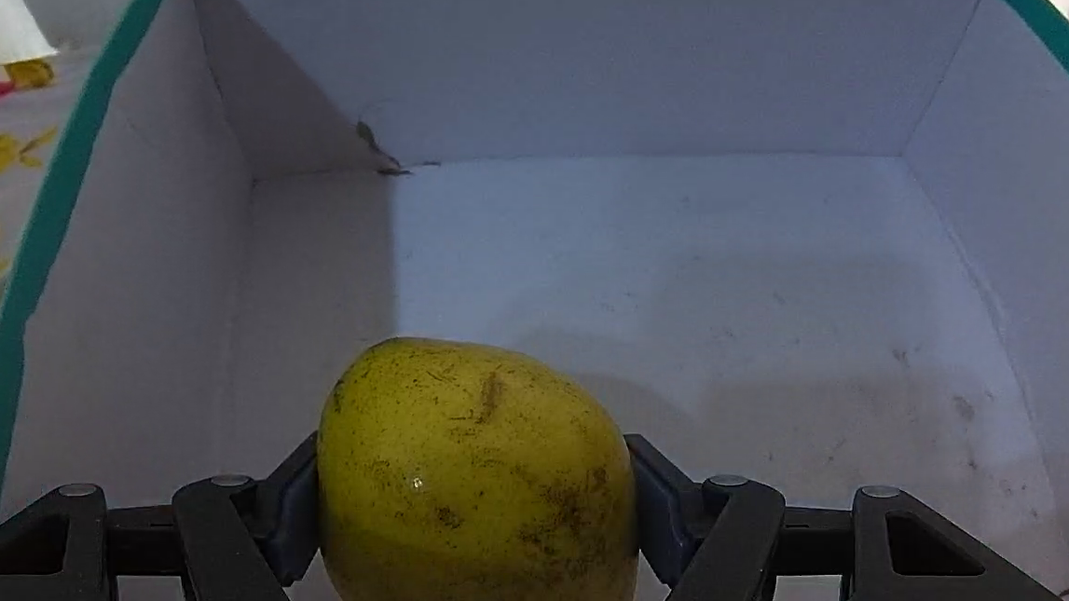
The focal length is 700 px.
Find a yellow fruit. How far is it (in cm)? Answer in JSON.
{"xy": [475, 481], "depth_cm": 9.9}
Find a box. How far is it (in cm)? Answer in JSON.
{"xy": [807, 186], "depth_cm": 25.4}
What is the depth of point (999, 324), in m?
0.213
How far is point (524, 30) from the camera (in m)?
0.210
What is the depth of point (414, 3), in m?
0.199
